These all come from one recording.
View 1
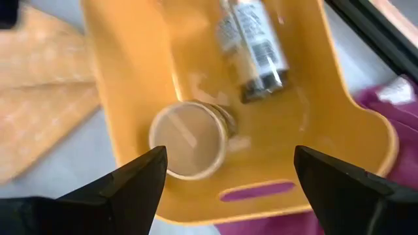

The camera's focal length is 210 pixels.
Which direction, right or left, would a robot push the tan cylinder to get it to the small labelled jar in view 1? Right.
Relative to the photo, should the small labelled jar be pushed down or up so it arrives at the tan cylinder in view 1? Down.
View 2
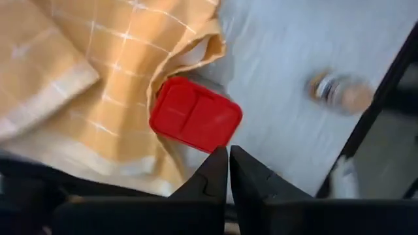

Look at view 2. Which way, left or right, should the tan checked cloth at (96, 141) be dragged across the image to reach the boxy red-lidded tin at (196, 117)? Right.
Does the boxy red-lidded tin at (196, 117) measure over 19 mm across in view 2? Yep.
